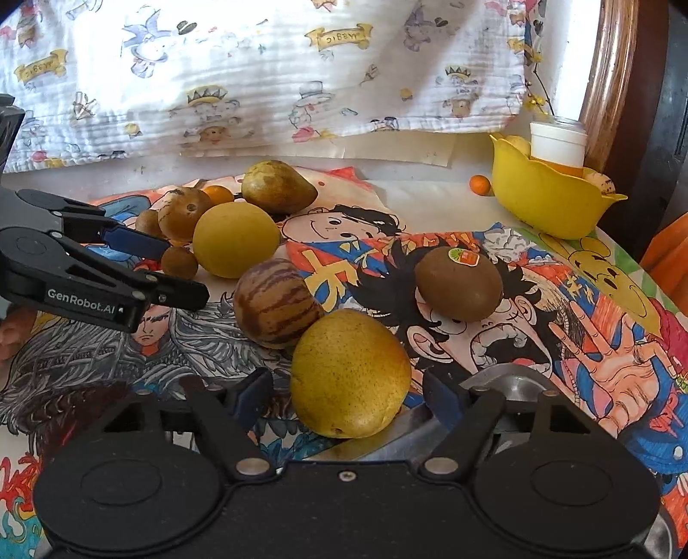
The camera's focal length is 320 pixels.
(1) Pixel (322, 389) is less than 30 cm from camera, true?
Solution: yep
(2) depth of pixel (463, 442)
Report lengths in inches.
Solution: Looks like 2.5 in.
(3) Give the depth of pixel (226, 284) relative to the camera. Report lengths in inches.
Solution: 8.7 in from the camera.
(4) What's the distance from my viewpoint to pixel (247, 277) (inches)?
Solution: It's 6.6 in away.
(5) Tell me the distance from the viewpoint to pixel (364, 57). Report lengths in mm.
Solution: The depth is 264 mm.
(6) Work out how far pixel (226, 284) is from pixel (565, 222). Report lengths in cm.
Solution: Around 39.7 cm, point to point.
